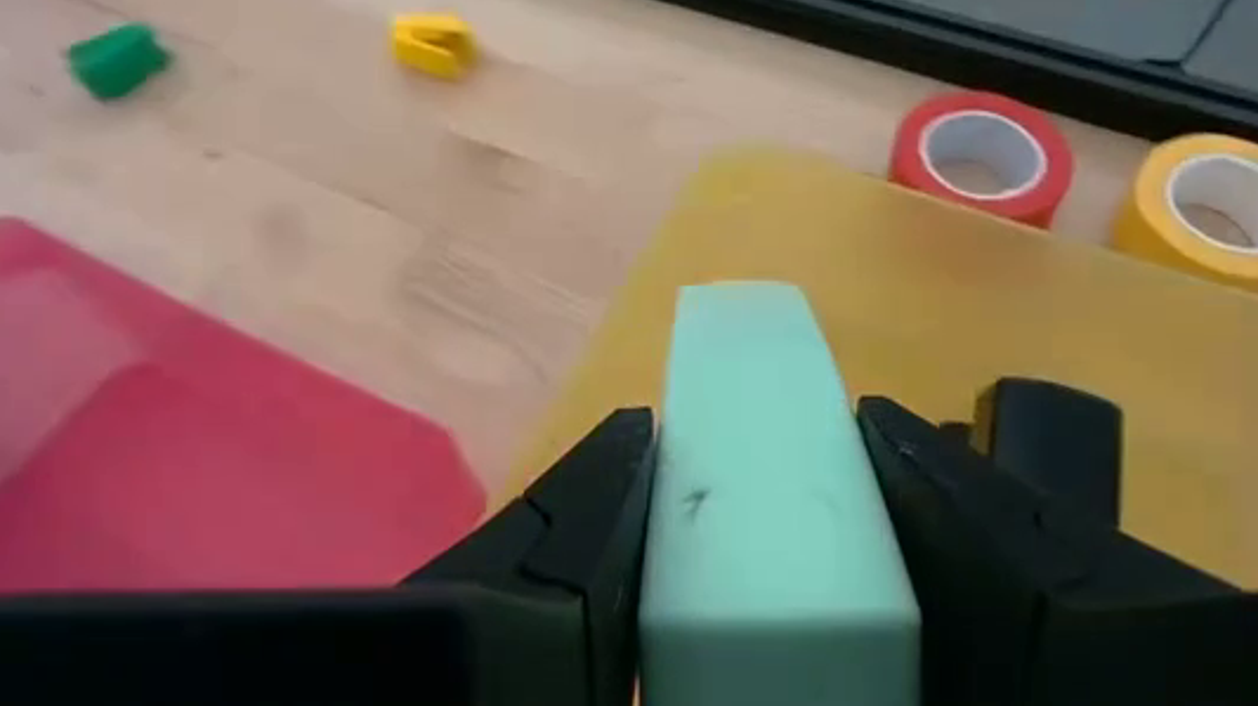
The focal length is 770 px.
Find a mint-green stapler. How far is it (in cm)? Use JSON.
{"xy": [742, 381], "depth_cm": 11.1}
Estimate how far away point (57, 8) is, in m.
0.390
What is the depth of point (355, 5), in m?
0.375
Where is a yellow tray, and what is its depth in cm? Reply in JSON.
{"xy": [865, 308], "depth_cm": 23.9}
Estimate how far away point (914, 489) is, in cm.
8.2
